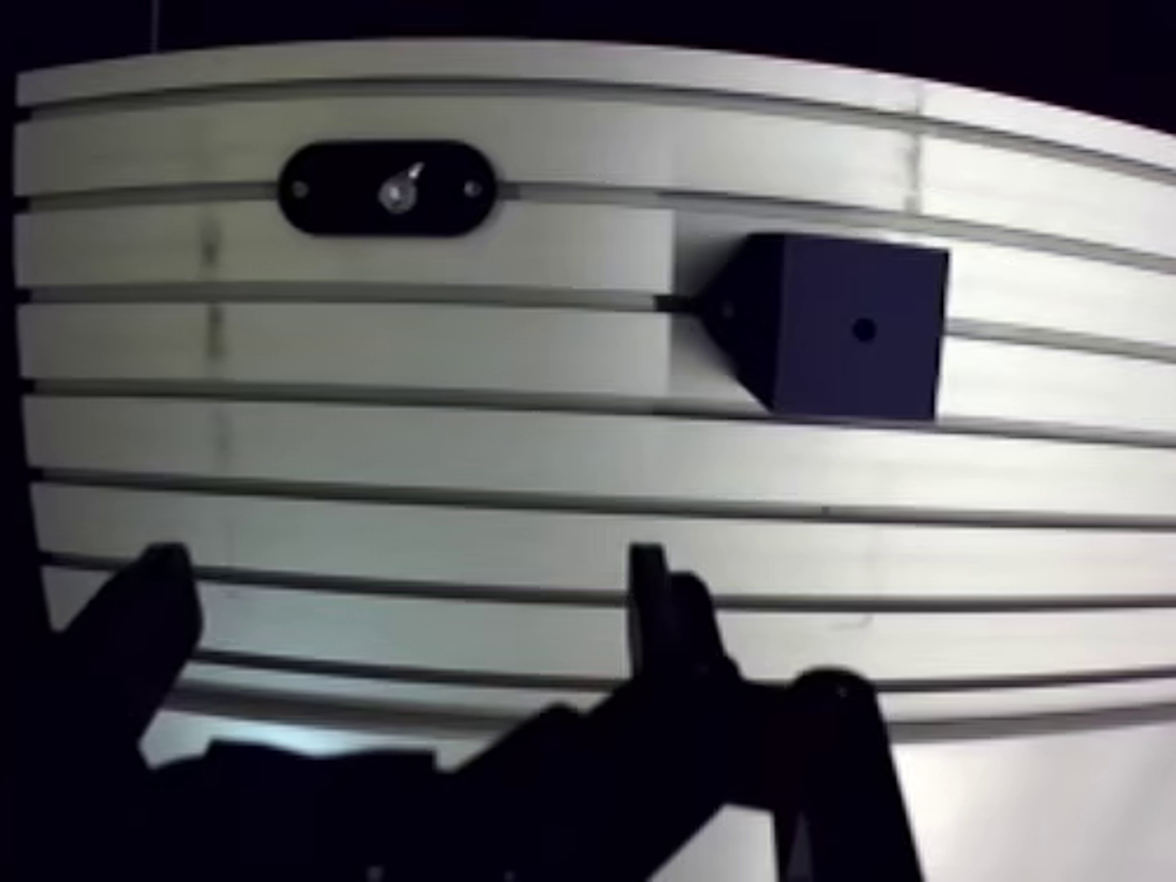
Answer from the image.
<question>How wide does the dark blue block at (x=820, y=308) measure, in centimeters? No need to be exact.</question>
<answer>Roughly 7cm.</answer>
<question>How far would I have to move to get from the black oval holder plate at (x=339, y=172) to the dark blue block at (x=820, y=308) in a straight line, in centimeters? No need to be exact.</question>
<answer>Best guess: 23cm.</answer>
